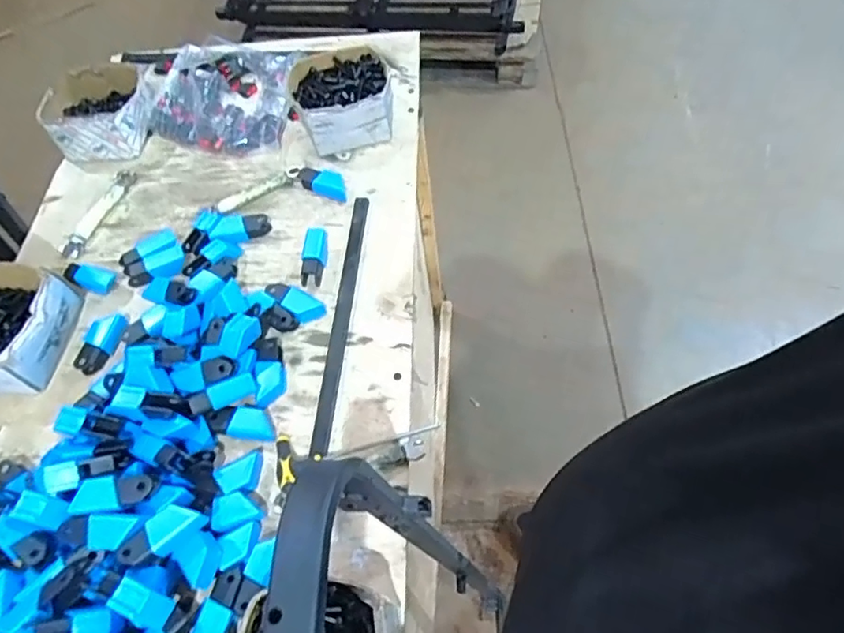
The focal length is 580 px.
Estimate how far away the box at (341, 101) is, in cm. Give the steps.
Edges: (342, 51), (341, 155)
Physical span ≈ 17.0 cm
Span in pixels = √((342 - 341)² + (155 - 51)²) = 104 px
Distance = focal length × physical span / span in pixels = 580 × 17.0 / 104 = 94.8 cm
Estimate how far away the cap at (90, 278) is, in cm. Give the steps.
Edges: (64, 271), (115, 284)
Physical span ≈ 7.4 cm
Span in pixels = √((115 - 64)² + (284 - 271)²) = 53 px
Distance = focal length × physical span / span in pixels = 580 × 7.4 / 53 = 81.0 cm
